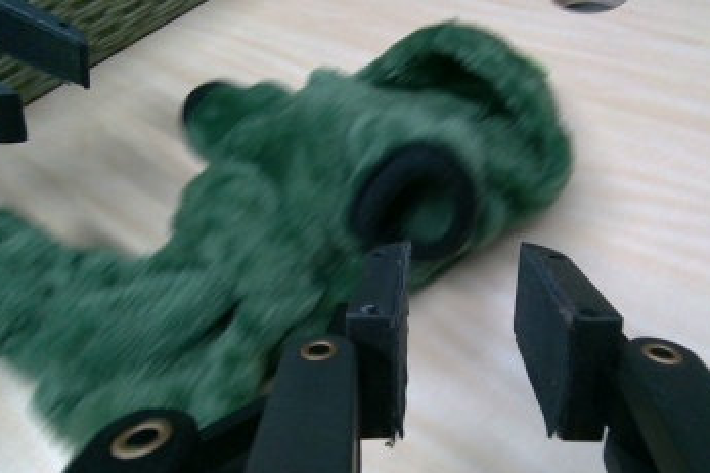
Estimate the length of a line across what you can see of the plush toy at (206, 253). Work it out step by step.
Real span ≈ 23.8 cm
Edge pixels: (17, 365), (531, 63)
Span in the image = sqrt((531 - 17)^2 + (365 - 63)^2) = 596 px
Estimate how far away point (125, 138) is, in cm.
27.9
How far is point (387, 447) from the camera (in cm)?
15.4
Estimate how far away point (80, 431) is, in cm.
15.5
